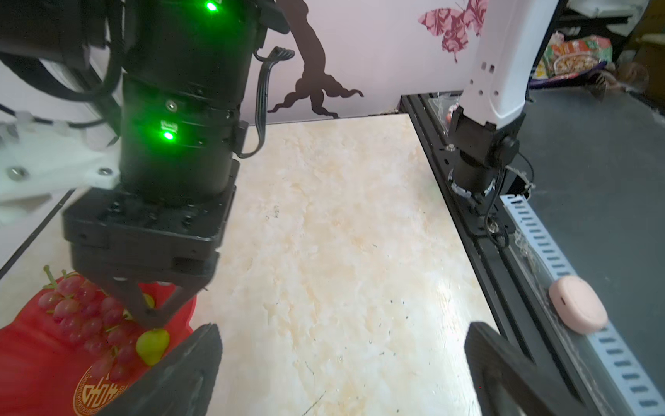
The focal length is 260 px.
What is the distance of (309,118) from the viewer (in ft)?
2.279

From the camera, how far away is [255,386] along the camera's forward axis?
304 millimetres

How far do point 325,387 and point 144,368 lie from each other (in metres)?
0.212

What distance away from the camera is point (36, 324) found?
33.1 cm

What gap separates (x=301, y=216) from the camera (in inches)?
17.54

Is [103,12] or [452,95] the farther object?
[452,95]

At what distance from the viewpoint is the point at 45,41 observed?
0.304 feet

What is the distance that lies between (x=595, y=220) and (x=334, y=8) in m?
0.584

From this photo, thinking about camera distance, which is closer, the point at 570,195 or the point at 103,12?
the point at 103,12

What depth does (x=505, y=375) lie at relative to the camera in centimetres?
7.4

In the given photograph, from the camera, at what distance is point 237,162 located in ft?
0.609

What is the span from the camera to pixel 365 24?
21.10 inches

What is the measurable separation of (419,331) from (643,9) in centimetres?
144.0

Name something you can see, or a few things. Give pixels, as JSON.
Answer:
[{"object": "red flower-shaped fruit bowl", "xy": [14, 364]}]

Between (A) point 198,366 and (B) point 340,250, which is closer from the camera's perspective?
(A) point 198,366

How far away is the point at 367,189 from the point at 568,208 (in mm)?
325

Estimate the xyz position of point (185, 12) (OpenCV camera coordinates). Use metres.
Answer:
(-0.062, -0.077, 0.107)

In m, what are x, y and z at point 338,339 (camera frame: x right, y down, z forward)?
(0.009, 0.147, 0.326)
